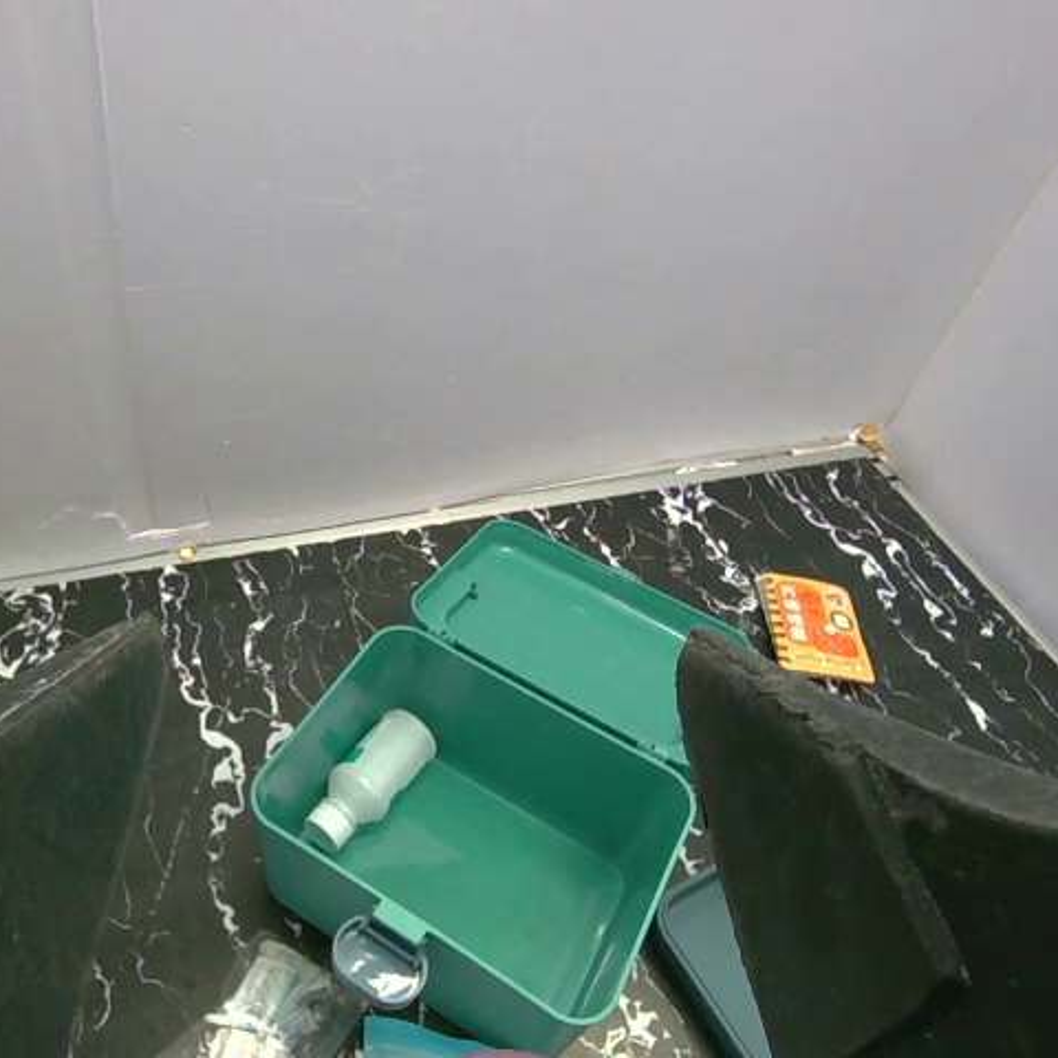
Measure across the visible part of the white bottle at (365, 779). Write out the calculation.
Physical span ≈ 3.8 cm
Edge pixels: (345, 761), (388, 801)
Apparent span = √((388 - 345)² + (801 - 761)²) = 59 px
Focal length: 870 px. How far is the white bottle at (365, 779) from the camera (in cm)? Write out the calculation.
Distance = focal length · physical span / apparent span = 870 · 3.8 / 59 = 56.0 cm
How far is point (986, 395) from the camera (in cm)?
84.0
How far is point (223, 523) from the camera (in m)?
0.757
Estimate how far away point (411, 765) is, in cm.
57.9
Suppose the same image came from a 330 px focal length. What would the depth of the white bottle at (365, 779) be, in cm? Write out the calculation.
Distance = focal length · physical span / apparent span = 330 · 3.8 / 59 = 21.3 cm
